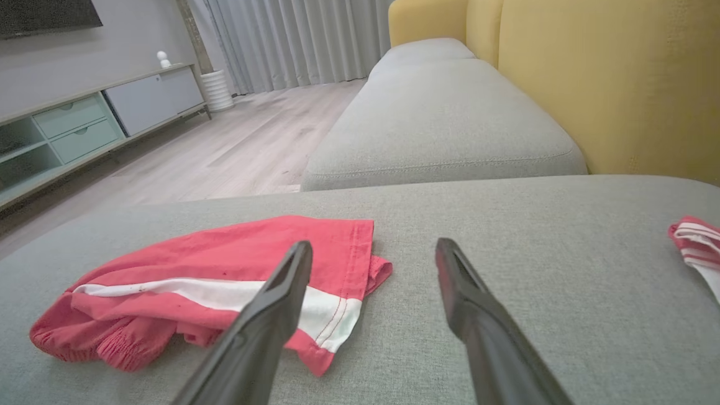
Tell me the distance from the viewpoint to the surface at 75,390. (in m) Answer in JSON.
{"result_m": 0.223}
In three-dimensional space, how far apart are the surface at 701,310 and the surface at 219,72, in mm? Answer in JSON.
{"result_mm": 3502}
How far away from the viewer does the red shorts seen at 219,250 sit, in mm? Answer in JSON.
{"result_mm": 276}
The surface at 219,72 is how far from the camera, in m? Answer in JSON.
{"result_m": 3.033}
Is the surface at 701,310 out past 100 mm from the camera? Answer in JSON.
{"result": true}
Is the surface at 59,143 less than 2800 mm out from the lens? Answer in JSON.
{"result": true}
